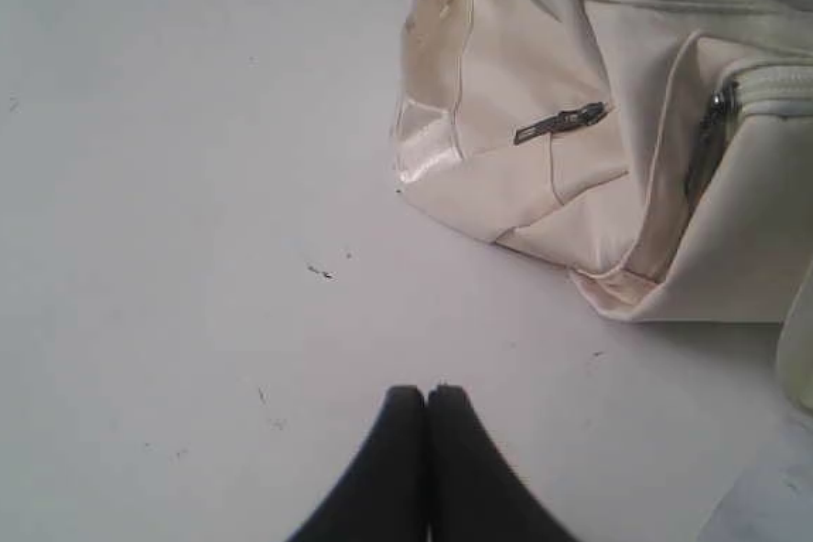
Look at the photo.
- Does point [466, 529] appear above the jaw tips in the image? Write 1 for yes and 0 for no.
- 0
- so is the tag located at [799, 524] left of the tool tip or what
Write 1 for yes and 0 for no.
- 0
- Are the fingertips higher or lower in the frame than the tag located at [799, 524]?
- higher
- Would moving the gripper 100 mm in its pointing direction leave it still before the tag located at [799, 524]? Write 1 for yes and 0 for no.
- 0
